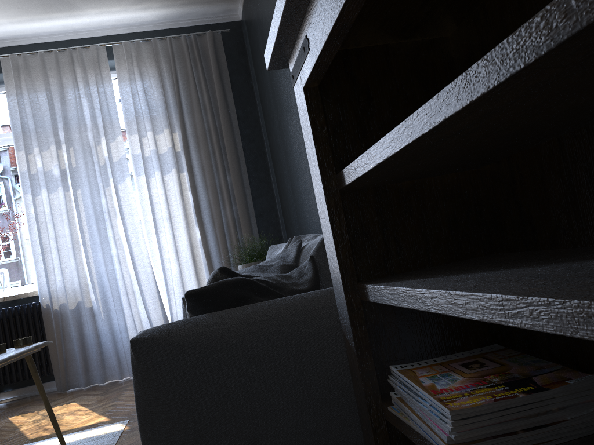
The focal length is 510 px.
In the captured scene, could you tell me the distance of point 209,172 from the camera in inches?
173

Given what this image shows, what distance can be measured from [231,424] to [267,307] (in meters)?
0.27

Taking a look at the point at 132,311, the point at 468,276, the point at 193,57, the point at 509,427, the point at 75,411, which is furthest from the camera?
the point at 193,57

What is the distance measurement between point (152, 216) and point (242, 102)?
1.34 metres

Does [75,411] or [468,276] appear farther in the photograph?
[75,411]

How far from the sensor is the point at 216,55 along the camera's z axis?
448cm

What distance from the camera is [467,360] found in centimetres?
93

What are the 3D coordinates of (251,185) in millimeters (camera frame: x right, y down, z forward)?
(-411, -407, 4648)

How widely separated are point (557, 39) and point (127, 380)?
4.18m

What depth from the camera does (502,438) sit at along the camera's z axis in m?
0.70

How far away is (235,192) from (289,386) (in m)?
3.37

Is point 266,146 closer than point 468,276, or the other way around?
point 468,276

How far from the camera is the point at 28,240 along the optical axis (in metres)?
4.51

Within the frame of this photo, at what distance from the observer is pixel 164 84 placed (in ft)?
14.4

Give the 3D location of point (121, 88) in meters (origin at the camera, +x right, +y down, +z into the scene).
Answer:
(-1.49, -1.21, 4.37)

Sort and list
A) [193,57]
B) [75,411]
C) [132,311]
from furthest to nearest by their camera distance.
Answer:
[193,57]
[132,311]
[75,411]

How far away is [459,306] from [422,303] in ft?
0.37

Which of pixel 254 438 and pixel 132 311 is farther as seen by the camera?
pixel 132 311

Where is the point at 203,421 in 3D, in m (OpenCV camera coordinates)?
(-0.20, 0.41, 1.11)

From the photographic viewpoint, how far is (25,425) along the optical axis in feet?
10.4

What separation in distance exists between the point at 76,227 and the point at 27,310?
0.77 meters

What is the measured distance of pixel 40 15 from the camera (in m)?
4.13

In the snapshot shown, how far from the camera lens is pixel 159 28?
4.62 m
